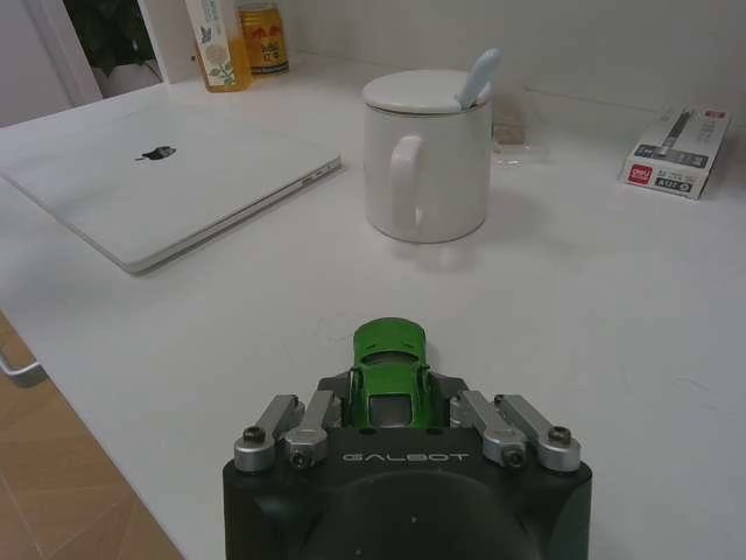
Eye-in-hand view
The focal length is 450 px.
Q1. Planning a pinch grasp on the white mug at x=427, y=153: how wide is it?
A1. 8.2 centimeters

